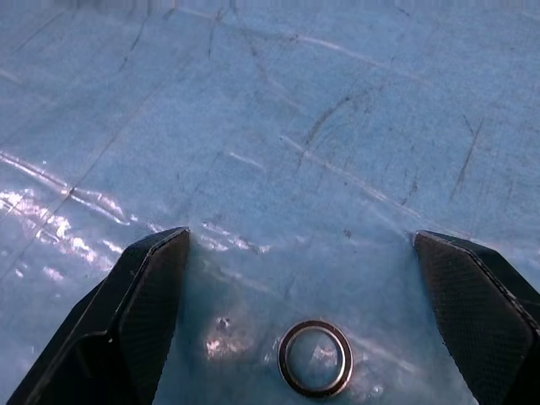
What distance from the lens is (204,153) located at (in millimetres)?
126

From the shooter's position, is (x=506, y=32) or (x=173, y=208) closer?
(x=173, y=208)

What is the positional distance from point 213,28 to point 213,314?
12.9cm

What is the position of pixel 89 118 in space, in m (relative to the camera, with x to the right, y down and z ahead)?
(-0.072, -0.035, 0.135)

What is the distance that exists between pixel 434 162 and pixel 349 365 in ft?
0.254

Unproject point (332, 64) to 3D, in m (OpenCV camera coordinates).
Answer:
(0.029, -0.061, 0.144)

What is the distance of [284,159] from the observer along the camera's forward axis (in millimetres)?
124

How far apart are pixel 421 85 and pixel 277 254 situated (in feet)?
0.309

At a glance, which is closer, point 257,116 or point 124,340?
point 124,340

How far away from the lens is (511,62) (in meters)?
0.142

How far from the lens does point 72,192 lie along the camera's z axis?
120 mm

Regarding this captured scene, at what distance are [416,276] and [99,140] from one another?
0.410 feet

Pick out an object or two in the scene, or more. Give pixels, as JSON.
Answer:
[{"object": "small metal ring", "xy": [316, 359]}]

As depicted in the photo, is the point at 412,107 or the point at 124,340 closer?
the point at 124,340

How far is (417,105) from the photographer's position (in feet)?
0.436

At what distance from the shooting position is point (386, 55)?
0.477 feet

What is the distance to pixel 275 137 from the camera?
5.03 inches

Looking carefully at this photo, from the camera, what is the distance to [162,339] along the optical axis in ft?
0.258
